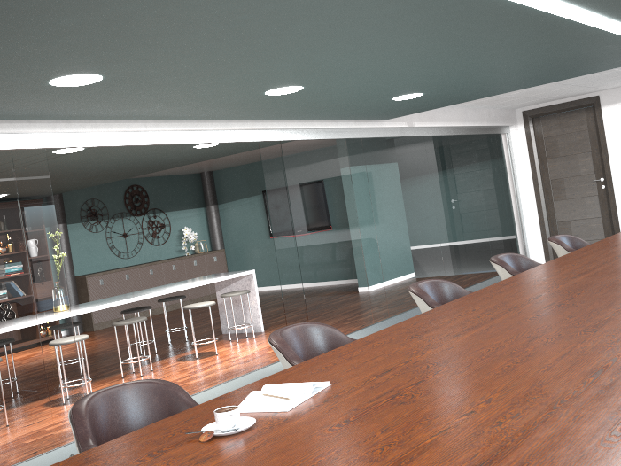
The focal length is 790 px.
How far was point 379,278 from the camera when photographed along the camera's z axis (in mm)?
7657

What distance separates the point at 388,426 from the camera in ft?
6.26

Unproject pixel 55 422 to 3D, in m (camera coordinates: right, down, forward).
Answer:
(-1.51, 1.12, 4.71)

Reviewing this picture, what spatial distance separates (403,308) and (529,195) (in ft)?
11.9

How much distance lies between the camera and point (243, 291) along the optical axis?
844cm

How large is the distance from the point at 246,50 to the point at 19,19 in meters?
1.22

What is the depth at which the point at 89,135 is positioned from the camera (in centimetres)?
507

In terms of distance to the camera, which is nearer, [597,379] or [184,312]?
[597,379]

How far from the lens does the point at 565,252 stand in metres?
5.92

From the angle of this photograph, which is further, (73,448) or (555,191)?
(555,191)

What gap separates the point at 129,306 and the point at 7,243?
25.1 ft

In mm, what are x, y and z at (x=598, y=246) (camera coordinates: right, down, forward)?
(1964, 93, 5349)

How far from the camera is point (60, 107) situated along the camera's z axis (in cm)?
438

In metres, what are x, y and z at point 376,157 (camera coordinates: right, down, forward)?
(0.66, -0.76, 7.84)

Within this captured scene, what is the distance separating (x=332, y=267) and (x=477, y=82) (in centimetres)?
210

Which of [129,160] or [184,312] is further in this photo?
[184,312]

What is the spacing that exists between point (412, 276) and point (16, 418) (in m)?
4.59

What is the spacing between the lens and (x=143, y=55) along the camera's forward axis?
3415mm

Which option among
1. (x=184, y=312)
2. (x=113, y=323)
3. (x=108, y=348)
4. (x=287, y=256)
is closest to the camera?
(x=287, y=256)

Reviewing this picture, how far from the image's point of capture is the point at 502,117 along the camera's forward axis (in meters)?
10.3

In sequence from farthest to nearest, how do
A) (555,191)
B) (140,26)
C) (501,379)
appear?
(555,191)
(140,26)
(501,379)

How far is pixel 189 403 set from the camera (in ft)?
8.74

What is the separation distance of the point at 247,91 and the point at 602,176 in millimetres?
6732
